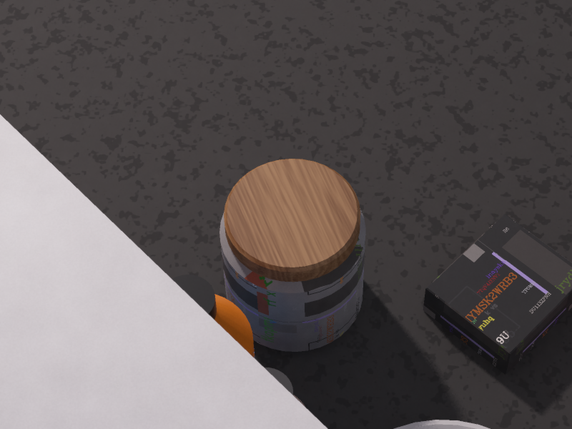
<question>Let me know the depth of point (237, 357). Answer in centimeters. Leave out the unit.</question>
<answer>53.6</answer>
<question>What distance is the jar at pixel (294, 253) from the camera at (centimeters)? Leave out the unit.</question>
<answer>82.8</answer>
<question>distance from camera to point (506, 19) (centimeters)? Leave out the unit.</question>
<answer>105.7</answer>
<question>Give the depth of point (194, 228) relative to the camera. Answer in centimeters. Leave out the unit.</question>
<answer>95.8</answer>
<question>Checking: how far is point (447, 312) from my camera right now (centimeters)? Leave out the unit.</question>
<answer>89.3</answer>
